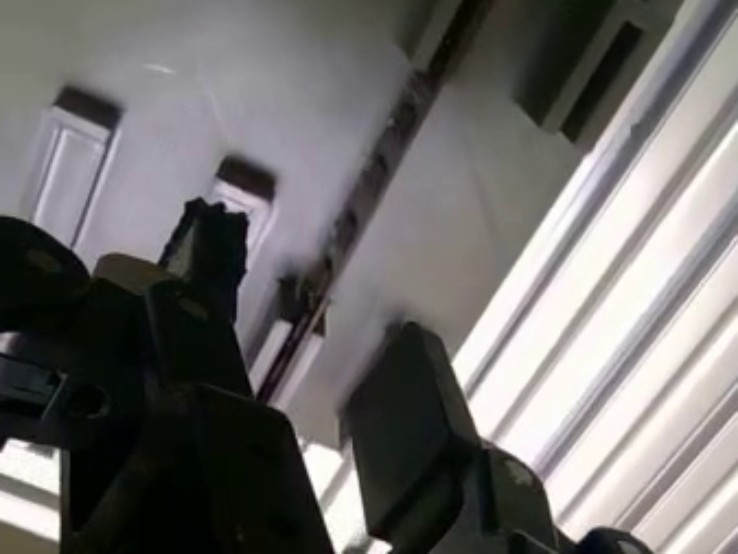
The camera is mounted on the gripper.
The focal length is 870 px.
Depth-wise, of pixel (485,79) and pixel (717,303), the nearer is pixel (485,79).
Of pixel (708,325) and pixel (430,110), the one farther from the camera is pixel (708,325).
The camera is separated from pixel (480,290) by 26.2 centimetres.
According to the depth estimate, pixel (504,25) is 23.0 centimetres from the camera.
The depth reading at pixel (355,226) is 24.7 centimetres.
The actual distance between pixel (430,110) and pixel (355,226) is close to 3.7 centimetres.
